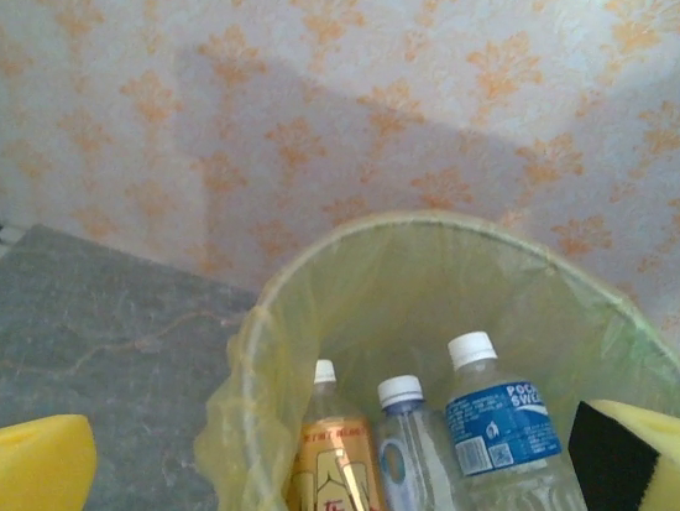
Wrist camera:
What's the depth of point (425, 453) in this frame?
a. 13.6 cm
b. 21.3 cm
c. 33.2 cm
c
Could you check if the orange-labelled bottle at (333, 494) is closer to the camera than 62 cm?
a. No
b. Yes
b
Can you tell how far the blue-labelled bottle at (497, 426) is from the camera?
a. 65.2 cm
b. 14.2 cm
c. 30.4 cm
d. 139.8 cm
c
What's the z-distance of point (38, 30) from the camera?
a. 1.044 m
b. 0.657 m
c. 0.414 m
c
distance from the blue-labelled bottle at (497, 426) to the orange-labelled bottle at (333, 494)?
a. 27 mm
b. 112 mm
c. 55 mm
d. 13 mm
b
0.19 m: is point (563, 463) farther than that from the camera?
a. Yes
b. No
a
